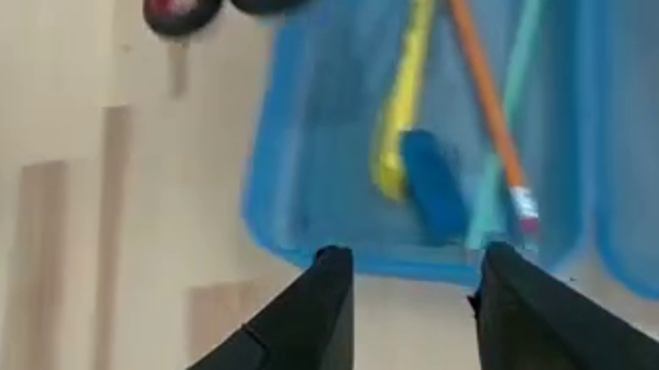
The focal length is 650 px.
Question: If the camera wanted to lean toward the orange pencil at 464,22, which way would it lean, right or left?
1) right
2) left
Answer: 1

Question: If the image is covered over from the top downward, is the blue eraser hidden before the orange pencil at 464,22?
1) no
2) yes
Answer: 1

